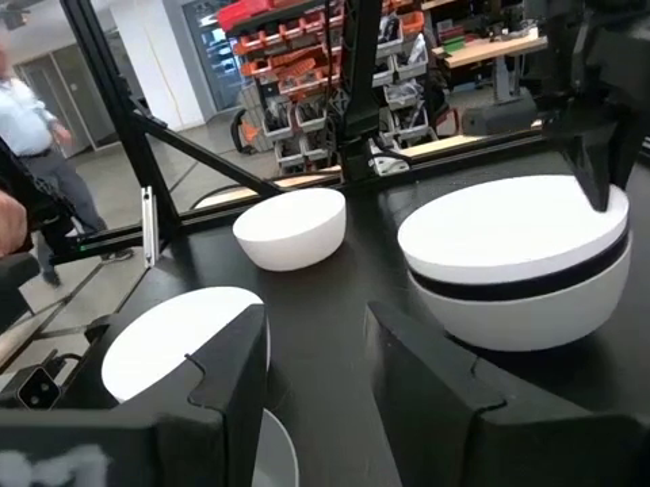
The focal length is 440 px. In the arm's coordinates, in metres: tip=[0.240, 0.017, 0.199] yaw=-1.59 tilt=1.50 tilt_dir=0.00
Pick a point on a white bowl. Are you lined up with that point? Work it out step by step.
White bowl: pixel (285, 237)
Spot straight below the gripper: below the picture
Error right in the picture ~ -0.043 m
Error up in the picture ~ 0.404 m
Picture right, in the arm's axes = (cos(yaw), sin(yaw)) = (cos(-1.59), sin(-1.59)) = (-0.019, -1.000)
Picture up, in the arm's axes = (-sin(yaw), cos(yaw)) = (1.000, -0.019)
Move = error right * picture right + error up * picture up = -0.043 * (-0.019, -1.000) + 0.404 * (1.000, -0.019) = (0.405, 0.035) m
Goal = tip + move = (0.240, 0.017) + (0.405, 0.035) = (0.645, 0.052) m
Length of the move = sqrt(0.405**2 + 0.035**2) = 0.407 m
Lined up (within 0.02 m)? 0.407 >= 0.02, so no
